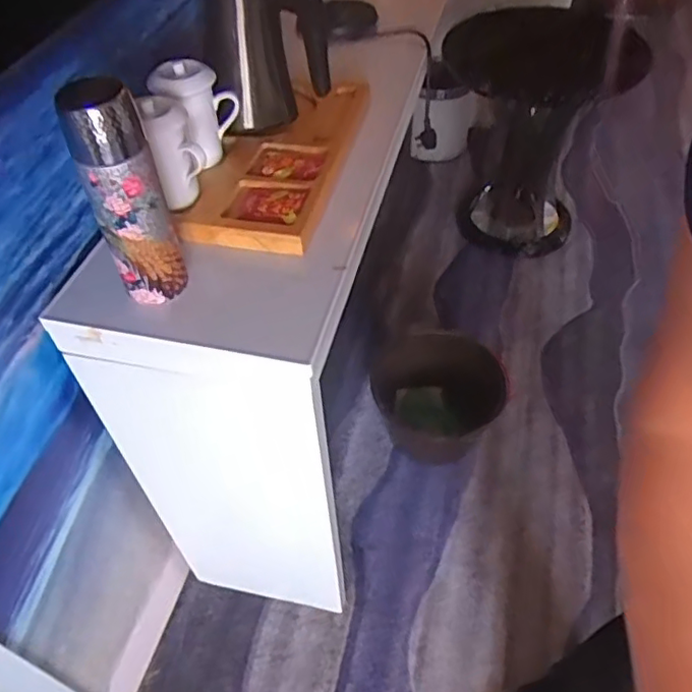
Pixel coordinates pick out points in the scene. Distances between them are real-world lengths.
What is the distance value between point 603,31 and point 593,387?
0.789 metres

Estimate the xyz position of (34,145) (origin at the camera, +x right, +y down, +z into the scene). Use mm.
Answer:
(-310, -200, 613)

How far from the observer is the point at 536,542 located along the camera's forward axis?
118.7cm

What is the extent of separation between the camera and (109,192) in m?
0.549

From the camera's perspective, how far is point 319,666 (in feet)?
3.513

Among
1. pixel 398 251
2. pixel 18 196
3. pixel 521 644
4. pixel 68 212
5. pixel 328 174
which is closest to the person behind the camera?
pixel 18 196

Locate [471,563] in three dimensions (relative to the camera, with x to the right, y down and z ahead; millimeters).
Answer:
(238, 412, 1171)

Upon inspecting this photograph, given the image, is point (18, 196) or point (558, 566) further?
point (558, 566)

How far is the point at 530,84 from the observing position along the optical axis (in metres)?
1.281

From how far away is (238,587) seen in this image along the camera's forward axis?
113.7cm

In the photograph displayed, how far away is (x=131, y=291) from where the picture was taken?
0.634 meters

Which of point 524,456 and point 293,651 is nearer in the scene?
point 293,651

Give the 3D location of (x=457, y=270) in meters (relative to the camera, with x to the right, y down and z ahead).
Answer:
(0.293, -0.199, 1.622)

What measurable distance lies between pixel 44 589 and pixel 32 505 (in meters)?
0.116

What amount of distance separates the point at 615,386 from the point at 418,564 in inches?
23.74

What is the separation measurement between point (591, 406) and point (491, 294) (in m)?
0.383

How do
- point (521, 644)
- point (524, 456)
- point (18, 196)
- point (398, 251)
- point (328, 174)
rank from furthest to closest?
point (398, 251) → point (524, 456) → point (521, 644) → point (328, 174) → point (18, 196)

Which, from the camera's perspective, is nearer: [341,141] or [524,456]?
[341,141]

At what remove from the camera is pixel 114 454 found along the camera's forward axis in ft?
2.787

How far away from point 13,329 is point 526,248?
1341 millimetres

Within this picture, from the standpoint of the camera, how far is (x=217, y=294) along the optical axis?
2.469ft

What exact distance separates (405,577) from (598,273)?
952 mm

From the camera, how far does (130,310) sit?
0.730 m
